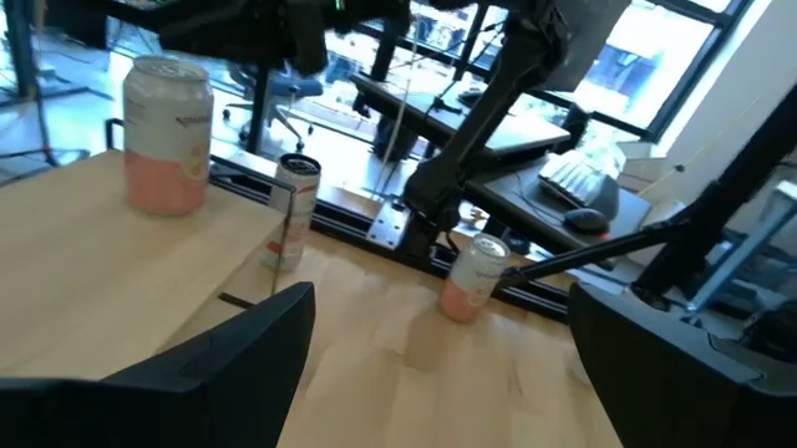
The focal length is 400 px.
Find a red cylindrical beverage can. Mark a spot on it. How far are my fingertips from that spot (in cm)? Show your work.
Where the fingertips would meet: at (439, 298), depth ≈ 11.0 cm
Red cylindrical beverage can: at (482, 259), depth ≈ 54.4 cm
Ahead = object depth - fingertip depth = 54.4 - 11.0 = 43.4 cm
Right of the fingertips ≈ 9.8 cm
Down from the fingertips ≈ 2.3 cm
Straight-line distance = √(ahead² + right² + down²) = √(43.4² + 9.8² + 2.3²) = 44.6 cm
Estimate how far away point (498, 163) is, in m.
1.009
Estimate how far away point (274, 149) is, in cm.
275.7
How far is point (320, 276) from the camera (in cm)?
58.1
